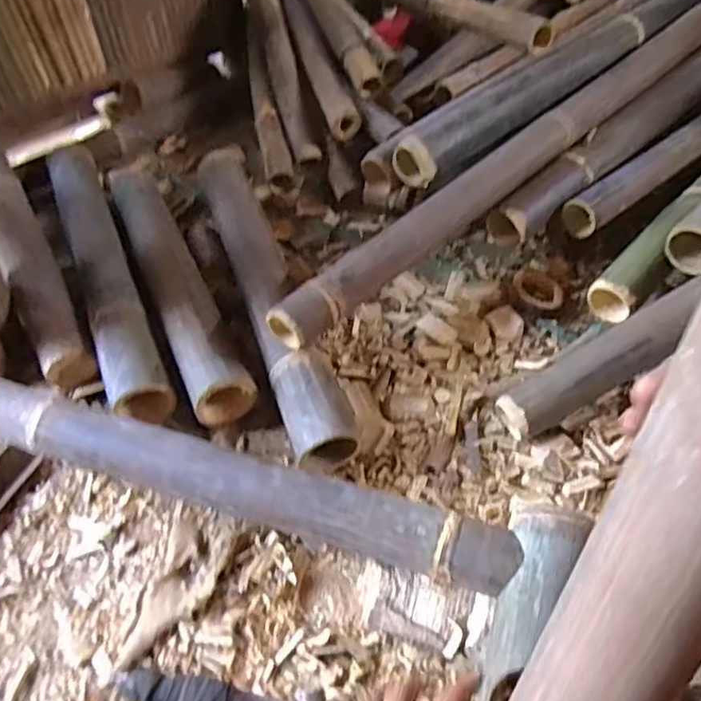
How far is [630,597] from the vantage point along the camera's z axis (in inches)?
11.83

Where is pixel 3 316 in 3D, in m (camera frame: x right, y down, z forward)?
(-0.479, -0.047, 0.865)

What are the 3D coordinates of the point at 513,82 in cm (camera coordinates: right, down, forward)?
(24.9, -40.8, 96.3)

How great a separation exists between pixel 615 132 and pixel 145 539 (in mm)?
848

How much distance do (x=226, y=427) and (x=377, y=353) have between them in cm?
22.2

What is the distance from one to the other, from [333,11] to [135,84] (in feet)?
1.296

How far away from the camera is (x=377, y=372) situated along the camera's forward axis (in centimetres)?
82.9

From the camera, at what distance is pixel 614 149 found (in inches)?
36.34

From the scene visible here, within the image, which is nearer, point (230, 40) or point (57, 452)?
point (57, 452)

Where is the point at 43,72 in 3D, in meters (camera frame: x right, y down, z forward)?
(-0.555, -0.501, 1.137)

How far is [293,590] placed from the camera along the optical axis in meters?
0.664

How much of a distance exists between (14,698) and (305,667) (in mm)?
288

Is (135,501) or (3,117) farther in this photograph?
(3,117)

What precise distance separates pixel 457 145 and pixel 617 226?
25.5 cm

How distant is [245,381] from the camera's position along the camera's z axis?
30.25 inches

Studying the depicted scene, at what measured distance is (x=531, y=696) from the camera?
0.357m

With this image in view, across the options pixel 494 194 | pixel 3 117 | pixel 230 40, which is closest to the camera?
pixel 494 194

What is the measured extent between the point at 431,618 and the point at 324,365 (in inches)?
11.89

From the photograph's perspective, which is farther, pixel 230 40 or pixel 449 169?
pixel 230 40

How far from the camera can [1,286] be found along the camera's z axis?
863 mm

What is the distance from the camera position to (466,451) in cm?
75.7

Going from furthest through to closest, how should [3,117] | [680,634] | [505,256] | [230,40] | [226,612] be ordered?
[230,40] → [3,117] → [505,256] → [226,612] → [680,634]

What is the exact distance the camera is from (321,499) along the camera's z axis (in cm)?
60.5
